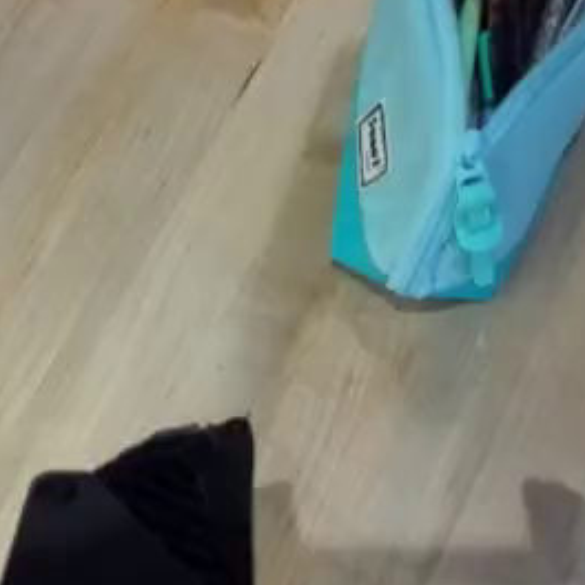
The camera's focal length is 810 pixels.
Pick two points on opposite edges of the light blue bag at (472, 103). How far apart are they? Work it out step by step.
Actual span ~ 9.6 cm
Opposite edges: (366, 48), (563, 151)
Apparent span = sqrt((563 - 366)**2 + (151 - 48)**2) = 222 px
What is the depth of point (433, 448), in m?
0.348
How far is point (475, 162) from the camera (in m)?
0.287
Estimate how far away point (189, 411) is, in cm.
36.7
